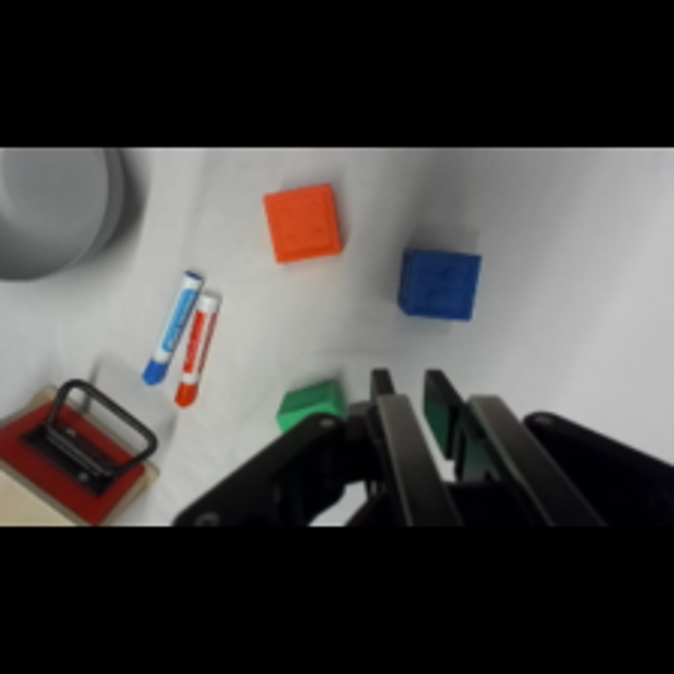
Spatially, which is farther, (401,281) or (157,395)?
(157,395)

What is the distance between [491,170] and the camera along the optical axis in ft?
1.058

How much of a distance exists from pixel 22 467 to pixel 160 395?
0.120 meters

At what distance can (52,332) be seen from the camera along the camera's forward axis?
0.365 m

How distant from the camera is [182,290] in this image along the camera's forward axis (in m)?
0.337

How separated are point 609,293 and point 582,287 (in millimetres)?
27

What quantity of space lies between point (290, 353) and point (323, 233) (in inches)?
5.05

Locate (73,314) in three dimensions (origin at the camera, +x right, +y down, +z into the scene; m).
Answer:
(-0.262, -0.027, 0.360)

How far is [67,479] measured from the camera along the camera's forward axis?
321 mm

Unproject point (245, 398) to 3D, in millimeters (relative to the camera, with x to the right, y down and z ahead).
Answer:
(-97, 59, 378)

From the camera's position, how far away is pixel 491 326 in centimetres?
35.6

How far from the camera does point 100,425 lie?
1.272 feet

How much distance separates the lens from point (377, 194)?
32.9 cm

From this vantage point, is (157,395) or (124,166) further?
(157,395)

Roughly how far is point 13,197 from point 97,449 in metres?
0.248

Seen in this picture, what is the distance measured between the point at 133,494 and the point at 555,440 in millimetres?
398

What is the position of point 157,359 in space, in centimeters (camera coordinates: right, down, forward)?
(-17.5, 1.8, 35.4)

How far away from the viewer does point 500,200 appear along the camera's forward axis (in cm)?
32.9

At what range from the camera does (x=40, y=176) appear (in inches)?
12.94

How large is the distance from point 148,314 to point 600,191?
436 millimetres
